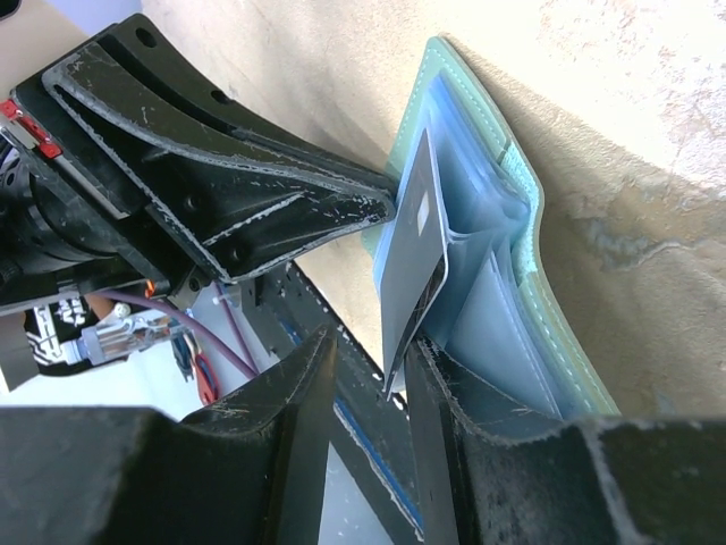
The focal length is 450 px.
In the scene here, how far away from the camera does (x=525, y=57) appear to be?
12.4cm

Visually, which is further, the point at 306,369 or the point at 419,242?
the point at 419,242

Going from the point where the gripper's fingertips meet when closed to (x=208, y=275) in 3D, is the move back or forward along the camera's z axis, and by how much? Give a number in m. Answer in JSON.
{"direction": "forward", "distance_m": 0.048}

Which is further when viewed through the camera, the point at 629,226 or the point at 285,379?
the point at 629,226

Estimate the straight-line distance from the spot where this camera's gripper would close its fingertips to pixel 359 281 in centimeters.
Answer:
9.6

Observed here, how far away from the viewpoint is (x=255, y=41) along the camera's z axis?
0.868 ft

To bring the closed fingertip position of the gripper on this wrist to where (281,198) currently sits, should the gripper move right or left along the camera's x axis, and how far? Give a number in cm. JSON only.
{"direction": "left", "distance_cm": 3.4}

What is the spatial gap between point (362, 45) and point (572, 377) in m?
0.153

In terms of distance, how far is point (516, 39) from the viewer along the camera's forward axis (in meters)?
0.125

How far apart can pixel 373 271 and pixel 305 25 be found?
124mm

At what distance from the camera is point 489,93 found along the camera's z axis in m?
0.138

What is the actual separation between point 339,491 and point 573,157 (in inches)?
12.38

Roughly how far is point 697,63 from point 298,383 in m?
0.107

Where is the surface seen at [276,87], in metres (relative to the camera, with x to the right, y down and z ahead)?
(-0.056, -0.112, 0.259)

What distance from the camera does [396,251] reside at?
0.529ft

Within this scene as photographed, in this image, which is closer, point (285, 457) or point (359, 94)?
point (285, 457)

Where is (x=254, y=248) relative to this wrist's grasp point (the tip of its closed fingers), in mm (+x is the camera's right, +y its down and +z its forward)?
(-50, -32, 47)

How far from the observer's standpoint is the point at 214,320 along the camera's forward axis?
1.866ft

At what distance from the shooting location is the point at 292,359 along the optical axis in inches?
4.22

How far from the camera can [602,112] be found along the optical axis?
111 mm

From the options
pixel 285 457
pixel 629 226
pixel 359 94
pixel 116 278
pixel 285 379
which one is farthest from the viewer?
pixel 116 278

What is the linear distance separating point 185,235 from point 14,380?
1.253m

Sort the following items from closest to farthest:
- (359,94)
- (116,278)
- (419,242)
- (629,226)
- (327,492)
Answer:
(629,226)
(419,242)
(359,94)
(116,278)
(327,492)

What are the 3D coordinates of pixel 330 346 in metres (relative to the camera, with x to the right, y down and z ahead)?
(-0.011, 0.018, 0.122)

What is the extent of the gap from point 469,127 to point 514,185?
0.025m

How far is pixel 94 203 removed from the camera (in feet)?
0.535

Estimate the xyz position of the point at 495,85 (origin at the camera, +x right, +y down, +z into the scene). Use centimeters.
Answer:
(3.8, -5.9, 13.5)
